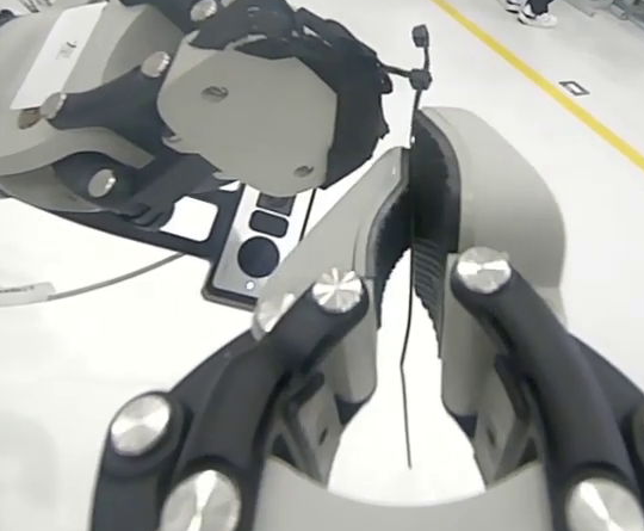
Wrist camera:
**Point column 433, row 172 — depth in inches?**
4.2

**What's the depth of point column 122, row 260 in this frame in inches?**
18.9

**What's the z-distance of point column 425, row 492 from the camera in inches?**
15.9

